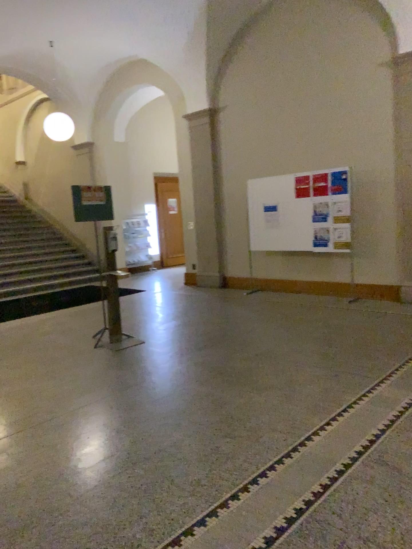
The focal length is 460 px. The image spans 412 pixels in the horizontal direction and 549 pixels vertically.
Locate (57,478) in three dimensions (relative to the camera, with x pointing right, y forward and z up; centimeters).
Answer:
(-81, 252, -115)

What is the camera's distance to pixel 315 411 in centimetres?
311

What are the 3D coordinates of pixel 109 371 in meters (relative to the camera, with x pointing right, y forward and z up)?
(-0.89, 4.24, -0.95)

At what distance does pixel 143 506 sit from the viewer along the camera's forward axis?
2217mm

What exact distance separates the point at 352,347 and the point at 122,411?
7.53 ft

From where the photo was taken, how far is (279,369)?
4012 millimetres

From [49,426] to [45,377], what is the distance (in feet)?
3.59

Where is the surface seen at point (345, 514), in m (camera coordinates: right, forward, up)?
(0.64, 2.07, -1.12)

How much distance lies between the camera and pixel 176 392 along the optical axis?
3635mm

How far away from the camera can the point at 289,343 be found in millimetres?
4727

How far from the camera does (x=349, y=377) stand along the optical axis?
3662 mm

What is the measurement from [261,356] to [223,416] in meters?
1.32

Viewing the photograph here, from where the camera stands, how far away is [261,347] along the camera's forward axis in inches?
183

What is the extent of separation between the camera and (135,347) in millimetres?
4918

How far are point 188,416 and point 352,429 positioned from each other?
109cm

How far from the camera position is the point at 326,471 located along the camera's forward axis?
7.89ft

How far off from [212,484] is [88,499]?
0.63m
